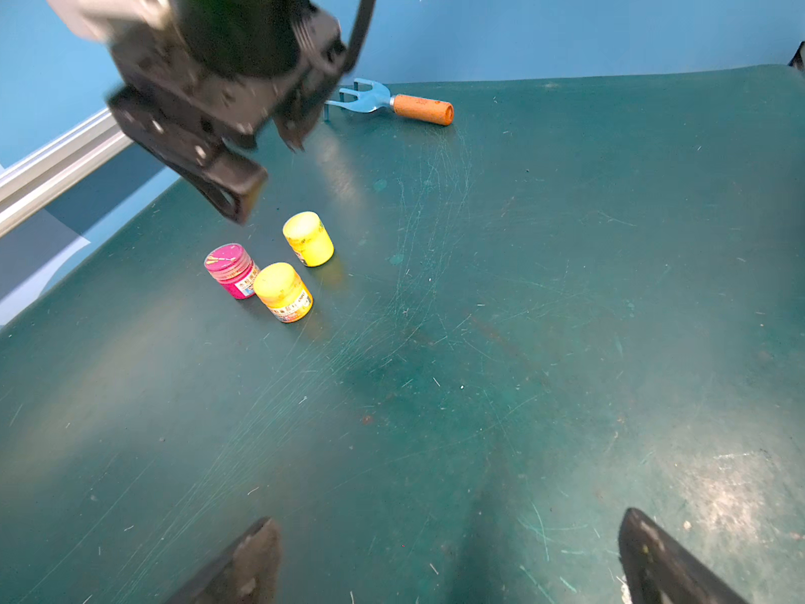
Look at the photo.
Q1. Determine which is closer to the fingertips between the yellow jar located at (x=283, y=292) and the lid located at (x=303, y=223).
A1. yellow jar

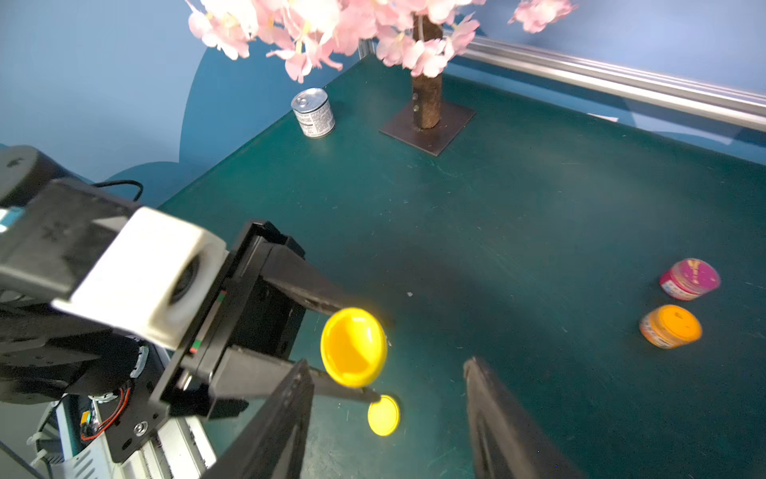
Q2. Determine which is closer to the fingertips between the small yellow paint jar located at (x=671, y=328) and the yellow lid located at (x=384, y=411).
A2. yellow lid

